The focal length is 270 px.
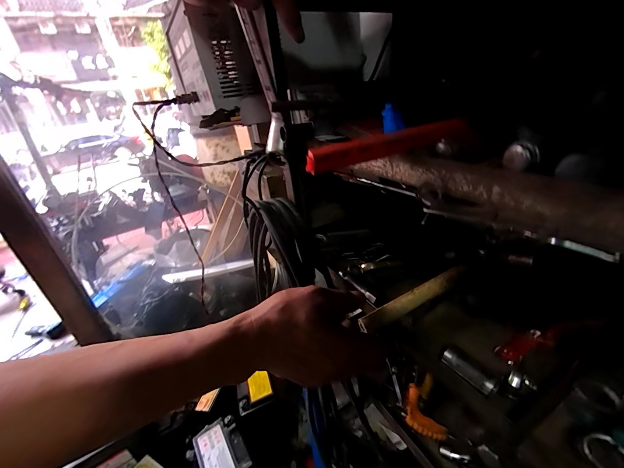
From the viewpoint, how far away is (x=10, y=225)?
0.674 metres

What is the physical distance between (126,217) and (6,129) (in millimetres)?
589

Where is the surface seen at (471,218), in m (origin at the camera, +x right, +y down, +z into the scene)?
(0.112, -0.011, 0.188)

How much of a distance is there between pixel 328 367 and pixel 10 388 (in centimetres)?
23.7

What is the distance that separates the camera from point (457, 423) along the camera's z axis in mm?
402

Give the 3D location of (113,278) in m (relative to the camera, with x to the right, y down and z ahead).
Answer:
(-1.259, 0.285, 1.709)

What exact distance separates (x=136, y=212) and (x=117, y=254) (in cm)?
61.6

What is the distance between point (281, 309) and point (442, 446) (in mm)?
327

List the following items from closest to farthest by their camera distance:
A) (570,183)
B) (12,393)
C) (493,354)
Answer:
(570,183) < (12,393) < (493,354)

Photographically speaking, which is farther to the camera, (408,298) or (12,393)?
(408,298)

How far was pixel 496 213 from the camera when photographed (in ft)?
0.578

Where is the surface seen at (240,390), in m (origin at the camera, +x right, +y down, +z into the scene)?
(-0.162, 0.351, 0.605)

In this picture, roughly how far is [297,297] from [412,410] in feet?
0.960

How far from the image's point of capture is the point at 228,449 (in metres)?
0.508

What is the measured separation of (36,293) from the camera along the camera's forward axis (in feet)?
5.668

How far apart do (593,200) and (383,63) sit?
0.446 metres

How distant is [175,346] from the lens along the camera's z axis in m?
0.227

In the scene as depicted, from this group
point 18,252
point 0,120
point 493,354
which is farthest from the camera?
point 0,120

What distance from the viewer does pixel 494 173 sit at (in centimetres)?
17.0

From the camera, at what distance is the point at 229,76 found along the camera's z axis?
389 millimetres

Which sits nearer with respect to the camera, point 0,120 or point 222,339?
point 222,339

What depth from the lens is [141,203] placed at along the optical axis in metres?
1.640
